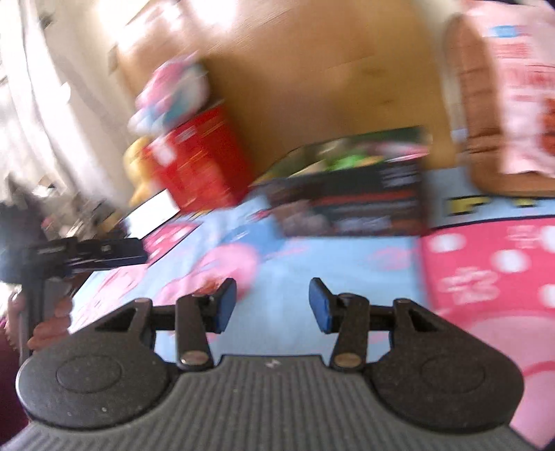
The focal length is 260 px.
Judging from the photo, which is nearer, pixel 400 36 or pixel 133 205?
pixel 400 36

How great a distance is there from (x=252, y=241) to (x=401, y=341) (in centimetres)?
31.4

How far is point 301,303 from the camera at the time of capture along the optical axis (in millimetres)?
234

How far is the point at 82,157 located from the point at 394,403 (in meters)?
1.04

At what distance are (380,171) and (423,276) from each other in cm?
10.4

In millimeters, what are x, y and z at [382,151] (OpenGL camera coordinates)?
(151, 97, -319)

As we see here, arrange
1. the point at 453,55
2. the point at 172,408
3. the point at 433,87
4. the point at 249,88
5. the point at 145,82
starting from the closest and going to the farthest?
1. the point at 172,408
2. the point at 453,55
3. the point at 433,87
4. the point at 249,88
5. the point at 145,82

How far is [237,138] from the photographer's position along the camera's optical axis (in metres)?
0.54

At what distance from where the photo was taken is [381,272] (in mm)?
222

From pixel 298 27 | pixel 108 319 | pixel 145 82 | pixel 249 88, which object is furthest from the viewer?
pixel 145 82

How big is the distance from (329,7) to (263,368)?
1.425ft

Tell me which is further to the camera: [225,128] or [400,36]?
[225,128]

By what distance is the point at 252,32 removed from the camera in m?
0.37

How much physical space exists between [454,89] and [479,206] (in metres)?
0.20

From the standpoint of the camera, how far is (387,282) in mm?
208

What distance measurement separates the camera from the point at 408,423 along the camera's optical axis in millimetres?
34

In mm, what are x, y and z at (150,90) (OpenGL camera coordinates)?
(-233, 255, -413)

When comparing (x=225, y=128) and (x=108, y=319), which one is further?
(x=225, y=128)

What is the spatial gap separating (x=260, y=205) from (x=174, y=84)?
28.1 centimetres

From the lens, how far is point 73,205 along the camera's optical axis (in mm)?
773

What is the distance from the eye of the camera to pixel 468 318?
0.455 ft

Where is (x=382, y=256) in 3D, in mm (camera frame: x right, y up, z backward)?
(109, -33, -237)

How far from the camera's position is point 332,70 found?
1.175 ft
